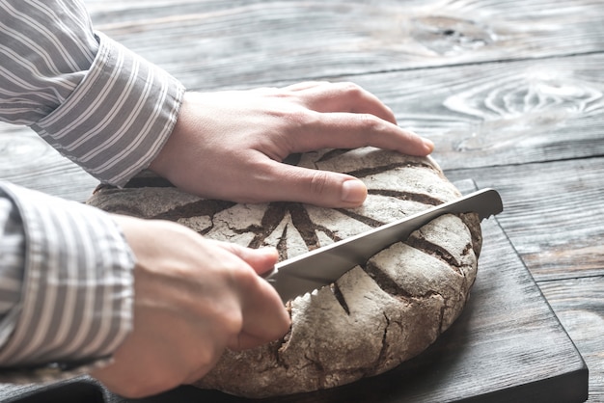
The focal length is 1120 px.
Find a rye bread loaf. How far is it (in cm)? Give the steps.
Position in the image: (361, 295)
Endpoints: (89, 202), (474, 278)
Apparent size = √((474 − 89)² + (278 − 202)²) = 392 px
True size ≈ 25.2 cm
Depth = focal length × true size ÷ apparent size = 1120 × 25.2 ÷ 392 = 72.0 cm
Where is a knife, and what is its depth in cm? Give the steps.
Position in the image: (366, 247)
Endpoints: (271, 283), (497, 193)
Apparent size = √((497 − 271)² + (283 − 193)²) = 243 px
True size ≈ 15.4 cm
Depth = focal length × true size ÷ apparent size = 1120 × 15.4 ÷ 243 = 71.0 cm
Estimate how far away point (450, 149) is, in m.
0.980
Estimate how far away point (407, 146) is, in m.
0.794
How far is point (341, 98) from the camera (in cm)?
82.8
